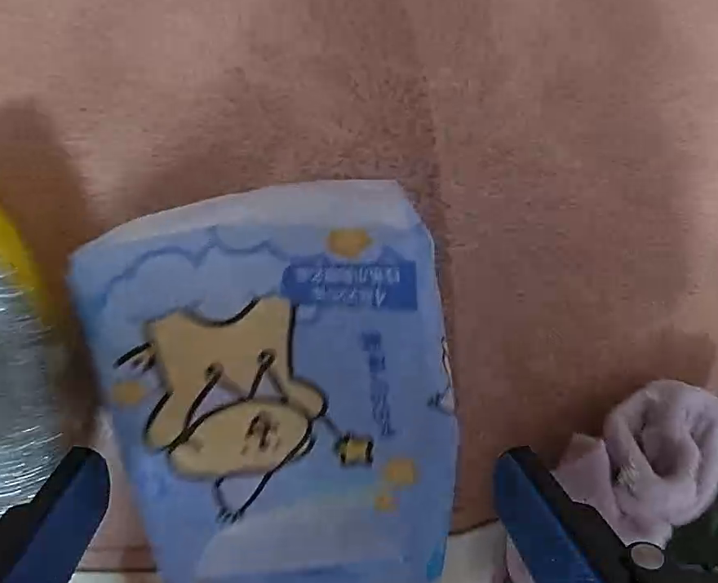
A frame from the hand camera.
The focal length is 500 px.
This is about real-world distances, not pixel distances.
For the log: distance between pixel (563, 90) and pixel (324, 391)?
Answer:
85 mm
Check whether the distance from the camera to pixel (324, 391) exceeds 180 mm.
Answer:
no
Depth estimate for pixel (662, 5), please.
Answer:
99 mm
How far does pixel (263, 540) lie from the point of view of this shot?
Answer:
90 mm
